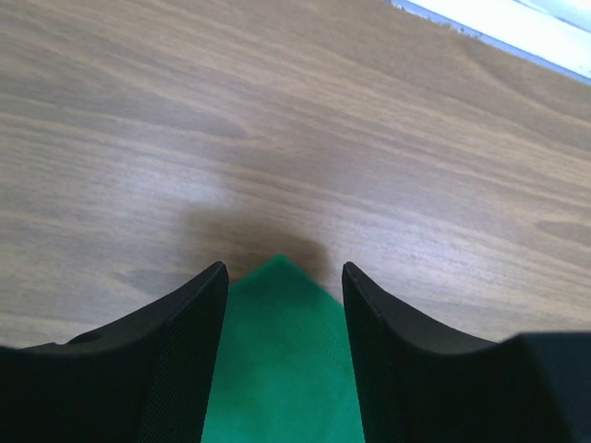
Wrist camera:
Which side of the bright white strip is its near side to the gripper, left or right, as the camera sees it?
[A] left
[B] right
[A] left

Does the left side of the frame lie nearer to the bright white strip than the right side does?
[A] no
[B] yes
[A] no

